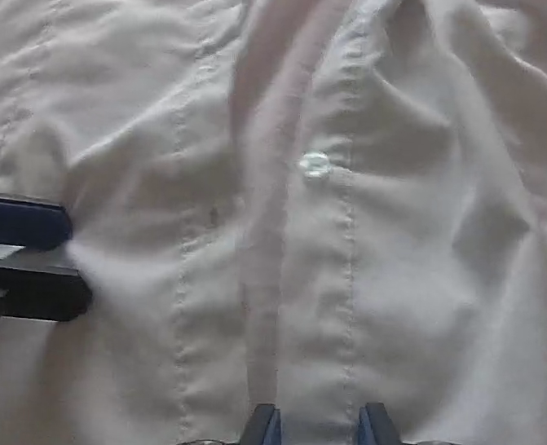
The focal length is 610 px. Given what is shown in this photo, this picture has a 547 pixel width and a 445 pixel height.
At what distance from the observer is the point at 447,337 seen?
0.162 meters

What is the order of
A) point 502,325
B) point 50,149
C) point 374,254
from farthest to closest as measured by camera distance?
point 50,149, point 374,254, point 502,325

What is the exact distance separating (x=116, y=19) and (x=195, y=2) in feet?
0.126

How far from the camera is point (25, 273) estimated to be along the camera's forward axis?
0.570 feet

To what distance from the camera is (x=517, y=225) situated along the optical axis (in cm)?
16.7

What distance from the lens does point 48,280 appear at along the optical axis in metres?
0.178

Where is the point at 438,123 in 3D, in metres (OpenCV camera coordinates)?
(0.057, -0.035, 0.204)

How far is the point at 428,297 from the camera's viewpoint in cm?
17.2

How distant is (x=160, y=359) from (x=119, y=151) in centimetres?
8.1

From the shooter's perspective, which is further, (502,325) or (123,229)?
(123,229)

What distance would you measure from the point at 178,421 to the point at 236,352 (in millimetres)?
27

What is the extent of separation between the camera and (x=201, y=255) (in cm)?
19.7

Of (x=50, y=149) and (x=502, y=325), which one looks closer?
(x=502, y=325)

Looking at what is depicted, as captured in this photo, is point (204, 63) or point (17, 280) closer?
point (17, 280)

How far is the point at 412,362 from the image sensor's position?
16.2cm

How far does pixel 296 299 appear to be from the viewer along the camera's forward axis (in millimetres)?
182

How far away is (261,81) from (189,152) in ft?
0.146

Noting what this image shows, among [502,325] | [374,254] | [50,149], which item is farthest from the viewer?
[50,149]

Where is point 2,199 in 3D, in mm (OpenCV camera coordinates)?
(-94, -9, 195)

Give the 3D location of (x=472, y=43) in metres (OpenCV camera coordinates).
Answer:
(0.073, -0.068, 0.212)

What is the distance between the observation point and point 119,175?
0.214m

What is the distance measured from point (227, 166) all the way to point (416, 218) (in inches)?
2.71

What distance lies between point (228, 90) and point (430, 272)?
0.347 feet
